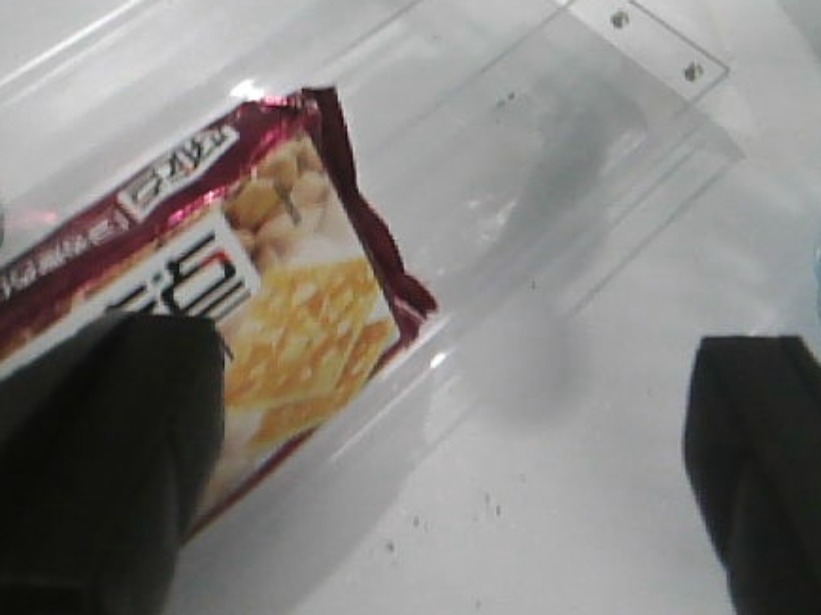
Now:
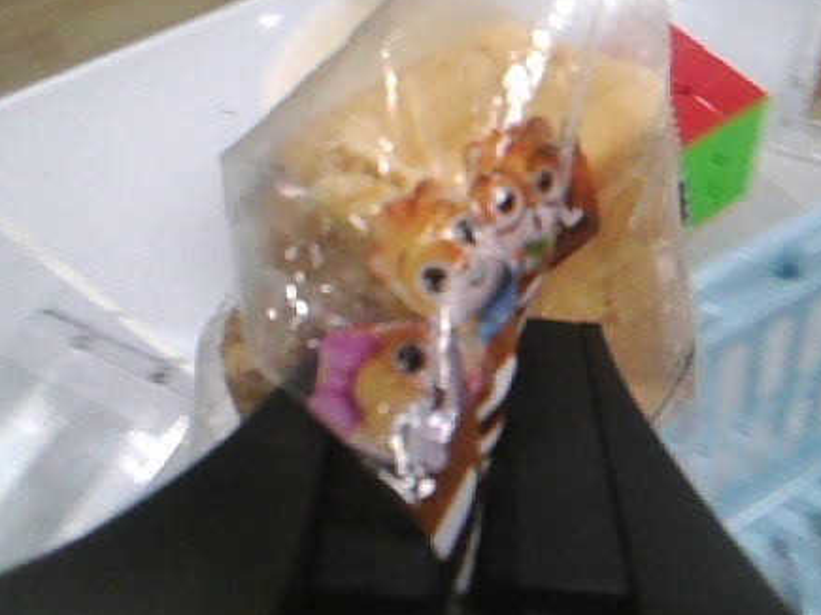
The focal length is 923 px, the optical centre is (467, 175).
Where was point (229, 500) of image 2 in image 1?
on the gripper
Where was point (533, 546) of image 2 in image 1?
on the gripper
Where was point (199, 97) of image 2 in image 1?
out of view
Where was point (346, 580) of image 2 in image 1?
on the gripper
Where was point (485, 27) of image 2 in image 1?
out of view
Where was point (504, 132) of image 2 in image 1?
out of view
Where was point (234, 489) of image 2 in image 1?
on the gripper
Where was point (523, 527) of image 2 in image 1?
on the gripper
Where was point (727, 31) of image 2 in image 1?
out of view
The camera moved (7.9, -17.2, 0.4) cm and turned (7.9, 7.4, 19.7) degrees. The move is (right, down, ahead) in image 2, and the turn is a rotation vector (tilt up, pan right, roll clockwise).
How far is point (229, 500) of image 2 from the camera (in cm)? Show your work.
Same point in image 1: it moves with the camera, so can't triangulate
Depth ≈ 7.5 cm
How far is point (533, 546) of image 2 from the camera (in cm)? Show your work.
Same point in image 1: it moves with the camera, so can't triangulate
Depth ≈ 7.3 cm
